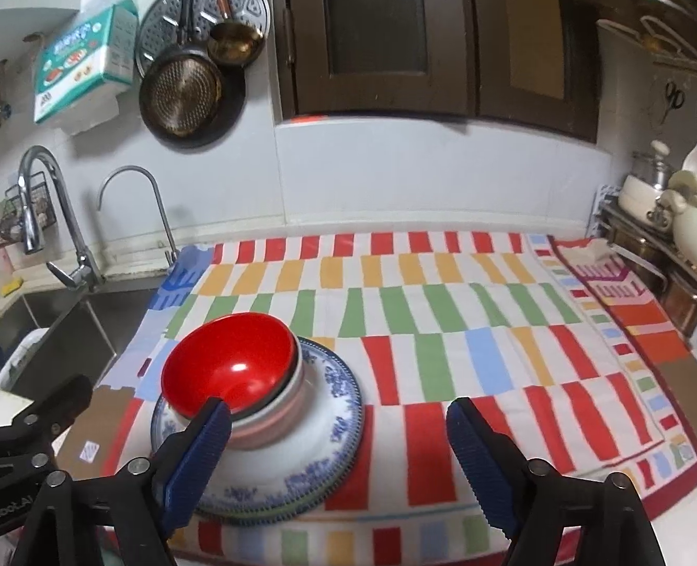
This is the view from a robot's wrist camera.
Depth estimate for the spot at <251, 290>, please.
It's 48.1 cm away.
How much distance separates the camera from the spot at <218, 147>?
About 52.5 cm.
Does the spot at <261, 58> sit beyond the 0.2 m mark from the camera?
yep
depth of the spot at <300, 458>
It's about 22.8 cm away.
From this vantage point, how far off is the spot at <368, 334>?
The depth is 38.5 cm.
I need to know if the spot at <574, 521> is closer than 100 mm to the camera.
yep
